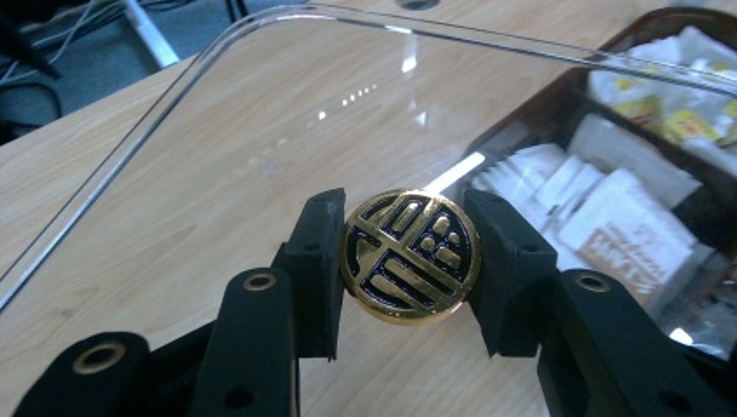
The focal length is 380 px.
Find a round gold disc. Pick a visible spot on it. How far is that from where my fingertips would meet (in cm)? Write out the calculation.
Where the fingertips would meet: pixel (400, 233), depth ≈ 11.4 cm
Round gold disc: pixel (411, 247), depth ≈ 9.4 cm
Forward = object depth - fingertip depth = 9.4 - 11.4 = -2.0 cm
Right of the fingertips ≈ 0.1 cm
Down from the fingertips ≈ 0.2 cm
Distance = sqrt(forward^2 + right^2 + down^2) = sqrt((-2.0)^2 + 0.1^2 + 0.2^2) = 2.0 cm
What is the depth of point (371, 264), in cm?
9.2
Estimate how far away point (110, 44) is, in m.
1.511
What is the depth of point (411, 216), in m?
0.098
